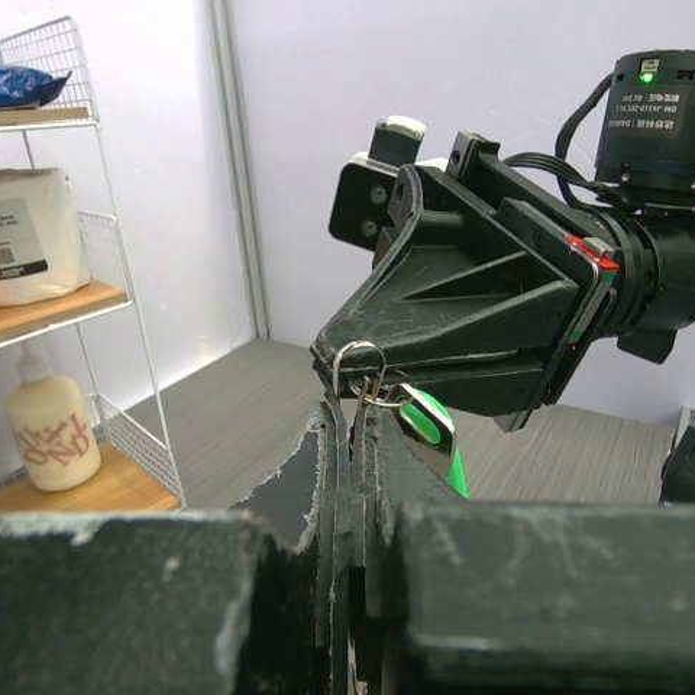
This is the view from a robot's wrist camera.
<question>Imagine someone sliding the bottle over to the green key. Right or left, in the image?
A: right B: left</question>
<answer>A</answer>
<question>If a person carried the bottle to the green key, would they be moving it farther from the camera or closer to the camera?
A: farther B: closer</question>
<answer>B</answer>
